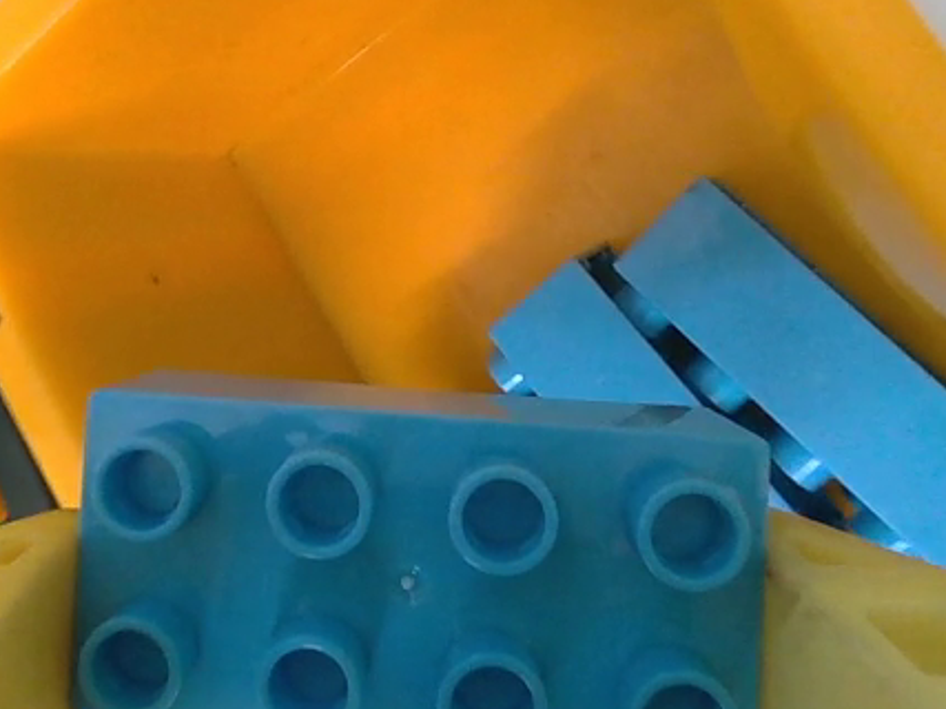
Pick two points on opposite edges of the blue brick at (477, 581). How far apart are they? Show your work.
Real size ≈ 6.1 cm
Endpoints: (80, 556), (763, 600)
Size in the image = √((763 − 80)² + (600 − 556)²) = 684 px
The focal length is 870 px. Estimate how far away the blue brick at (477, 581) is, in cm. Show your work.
Depth = focal length × real size ÷ size in the image = 870 × 6.1 ÷ 684 = 7.8 cm
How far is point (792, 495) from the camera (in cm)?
12.8
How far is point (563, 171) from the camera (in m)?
0.163
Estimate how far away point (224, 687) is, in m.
0.078
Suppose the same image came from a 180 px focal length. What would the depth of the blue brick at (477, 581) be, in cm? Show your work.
Depth = focal length × real size ÷ size in the image = 180 × 6.1 ÷ 684 = 1.6 cm
